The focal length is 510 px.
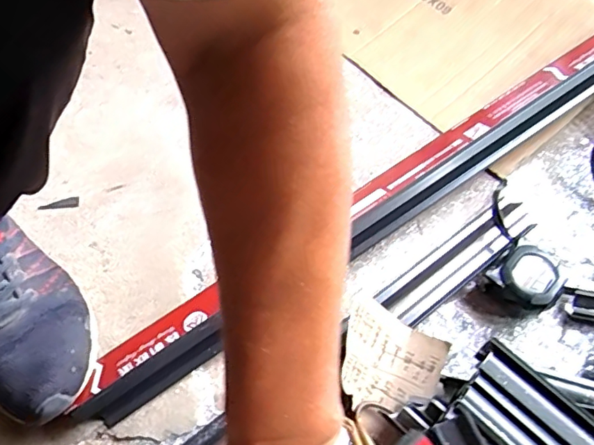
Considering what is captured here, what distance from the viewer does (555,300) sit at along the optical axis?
0.520m

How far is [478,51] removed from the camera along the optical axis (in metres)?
0.705

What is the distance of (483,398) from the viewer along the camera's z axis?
432mm

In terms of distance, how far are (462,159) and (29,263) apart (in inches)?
17.62

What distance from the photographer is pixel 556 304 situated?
0.532 m

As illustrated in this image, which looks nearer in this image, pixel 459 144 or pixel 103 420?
pixel 103 420

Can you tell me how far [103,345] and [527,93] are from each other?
528mm

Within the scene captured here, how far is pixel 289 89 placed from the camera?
228mm

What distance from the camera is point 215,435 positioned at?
0.442 m

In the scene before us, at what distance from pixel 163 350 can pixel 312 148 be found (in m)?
0.294

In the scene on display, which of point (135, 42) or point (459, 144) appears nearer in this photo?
point (459, 144)

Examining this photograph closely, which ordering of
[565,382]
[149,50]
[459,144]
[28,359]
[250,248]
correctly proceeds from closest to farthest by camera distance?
1. [250,248]
2. [28,359]
3. [565,382]
4. [459,144]
5. [149,50]

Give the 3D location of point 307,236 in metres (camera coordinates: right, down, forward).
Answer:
(0.005, 0.007, 0.257)

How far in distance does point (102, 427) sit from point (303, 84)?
376mm

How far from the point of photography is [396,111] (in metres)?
0.659

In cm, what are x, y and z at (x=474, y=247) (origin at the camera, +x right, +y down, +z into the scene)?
(19.5, 2.8, 56.2)

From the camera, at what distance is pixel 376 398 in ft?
1.557

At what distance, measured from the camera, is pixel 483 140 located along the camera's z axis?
1.834ft

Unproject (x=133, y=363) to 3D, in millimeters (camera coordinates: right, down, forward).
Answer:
(-146, 126, 457)

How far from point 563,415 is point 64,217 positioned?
521mm

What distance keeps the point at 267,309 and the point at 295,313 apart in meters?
0.015

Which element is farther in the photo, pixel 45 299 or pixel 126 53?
pixel 126 53

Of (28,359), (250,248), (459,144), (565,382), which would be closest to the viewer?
(250,248)
